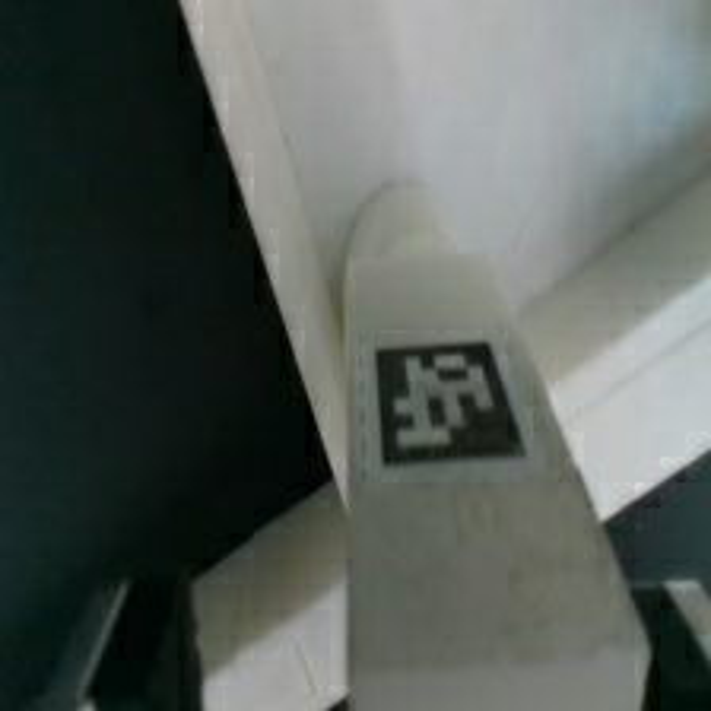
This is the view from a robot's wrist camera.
As the crow flies, the leg at pixel (439, 477) to the point at (312, 163) is 0.074 metres.
Straight-line distance, the point at (268, 325) to the point at (350, 411): 0.068 metres.
Taking the point at (350, 411) as the reference, the point at (312, 163) is farther away by 0.050 metres.
As far as I can tell, the leg at pixel (439, 477) is 0.070 metres from the camera.
The nearer to the camera, of the point at (315, 306) and the point at (268, 325), is the point at (315, 306).
As for the point at (503, 496) and the point at (614, 65), the farther away is the point at (614, 65).
The distance between the lens and the point at (687, 417) is 0.122 metres.
The Euclidean distance from the point at (614, 65) to the point at (503, 496) measures 0.091 metres.
